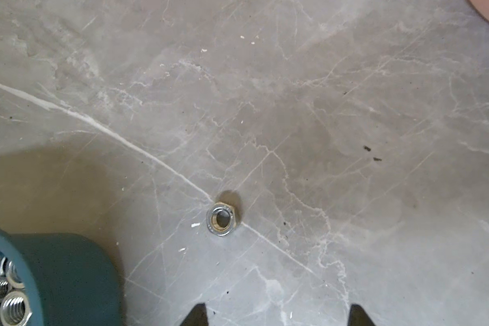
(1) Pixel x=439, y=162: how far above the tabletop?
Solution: 0.0 inches
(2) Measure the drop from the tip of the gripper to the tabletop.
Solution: 3.1 inches
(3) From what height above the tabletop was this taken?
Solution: 7.0 inches
